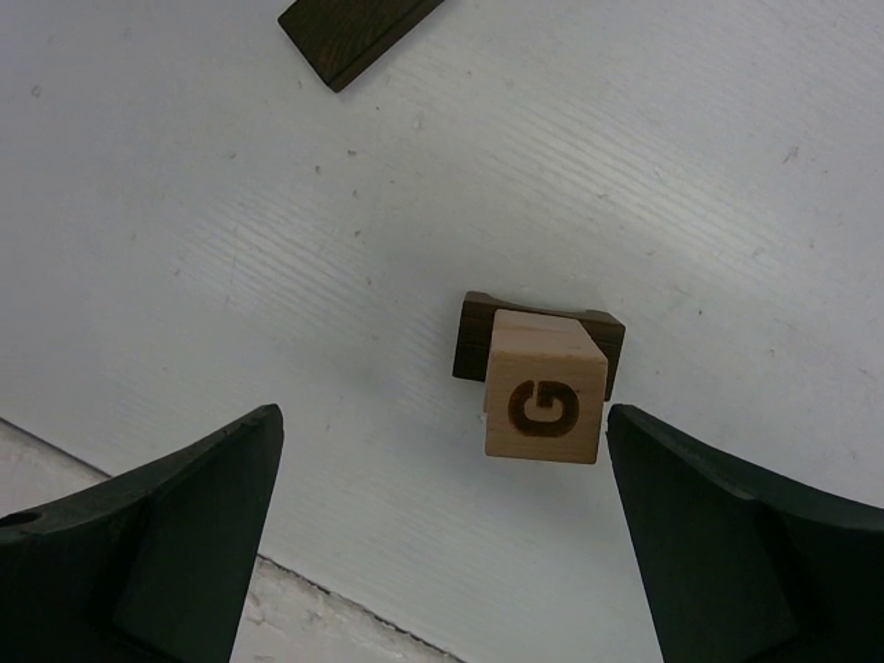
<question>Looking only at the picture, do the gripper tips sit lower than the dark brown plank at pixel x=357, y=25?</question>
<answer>yes</answer>
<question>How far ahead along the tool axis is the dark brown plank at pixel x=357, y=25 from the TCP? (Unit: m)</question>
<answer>0.130</answer>
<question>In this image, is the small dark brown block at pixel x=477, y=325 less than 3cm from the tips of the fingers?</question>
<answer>no</answer>
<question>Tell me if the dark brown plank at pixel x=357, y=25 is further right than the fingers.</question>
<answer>no</answer>
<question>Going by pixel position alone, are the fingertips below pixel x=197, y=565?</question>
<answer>no</answer>
